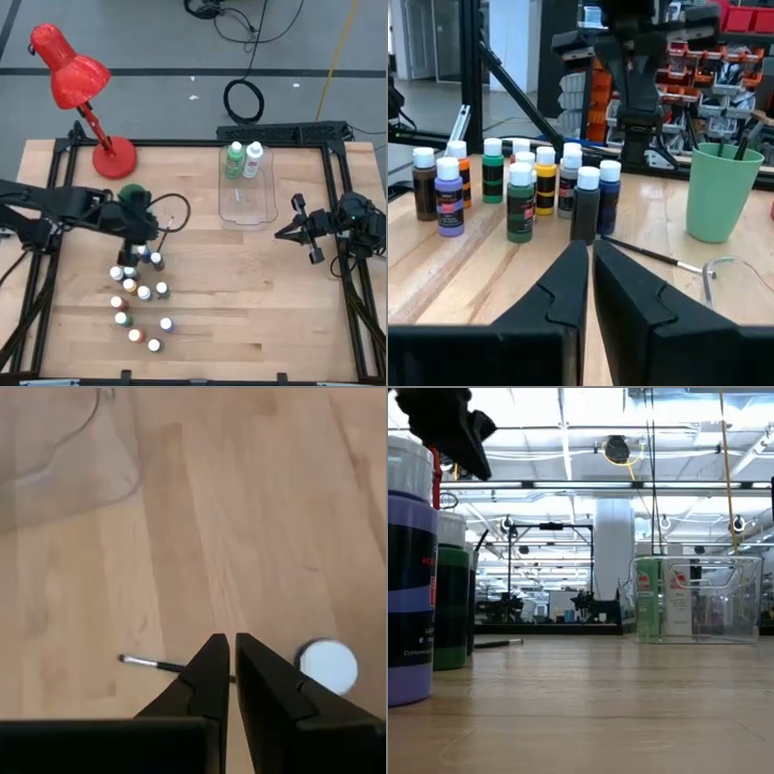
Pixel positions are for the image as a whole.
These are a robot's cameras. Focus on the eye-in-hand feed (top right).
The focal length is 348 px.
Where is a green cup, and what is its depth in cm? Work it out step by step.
Pixel: (722, 193)
Edges: (718, 243), (729, 143)
Apparent span = √((729 - 718)² + (243 - 143)²) = 101 px
Physical span ≈ 13.9 cm
Distance from the camera = focal length · physical span / apparent span = 348 · 13.9 / 101 = 47.9 cm
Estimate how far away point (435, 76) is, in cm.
545.9
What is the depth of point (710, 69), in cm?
205.0
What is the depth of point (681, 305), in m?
0.064
